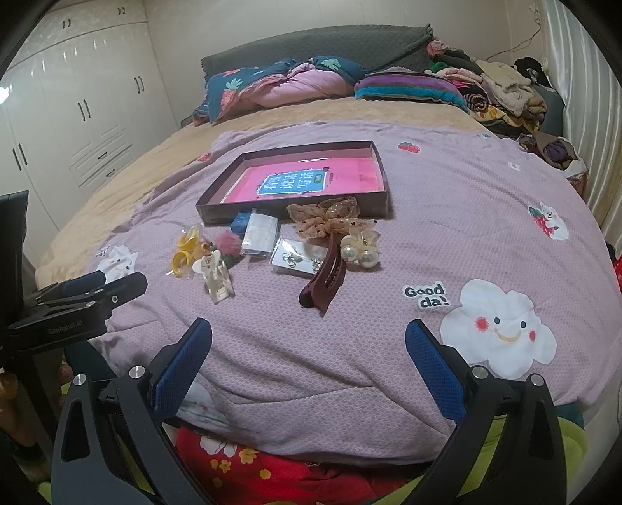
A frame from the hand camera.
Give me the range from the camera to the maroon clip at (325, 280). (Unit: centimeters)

24

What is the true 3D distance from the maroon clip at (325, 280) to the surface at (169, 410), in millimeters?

195

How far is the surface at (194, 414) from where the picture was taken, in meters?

0.22

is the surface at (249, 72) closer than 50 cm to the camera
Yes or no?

no

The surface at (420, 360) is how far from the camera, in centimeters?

9

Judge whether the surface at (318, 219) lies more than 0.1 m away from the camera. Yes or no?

yes

